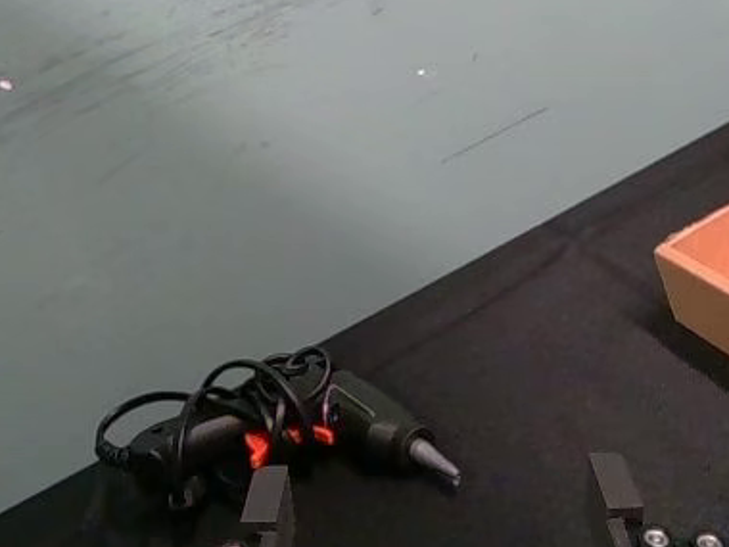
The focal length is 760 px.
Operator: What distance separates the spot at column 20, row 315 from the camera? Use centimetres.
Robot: Its depth is about 68.0 cm.
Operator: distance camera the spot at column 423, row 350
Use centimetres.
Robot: It's roughly 39.8 cm from the lens.
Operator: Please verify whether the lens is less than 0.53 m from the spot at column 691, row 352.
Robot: Yes
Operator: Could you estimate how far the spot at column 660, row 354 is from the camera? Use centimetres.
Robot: Its depth is about 32.6 cm.
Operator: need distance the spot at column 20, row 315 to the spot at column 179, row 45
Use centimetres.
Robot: Just about 27.4 cm.
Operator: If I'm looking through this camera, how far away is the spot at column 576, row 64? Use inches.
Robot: Around 28.1 in.
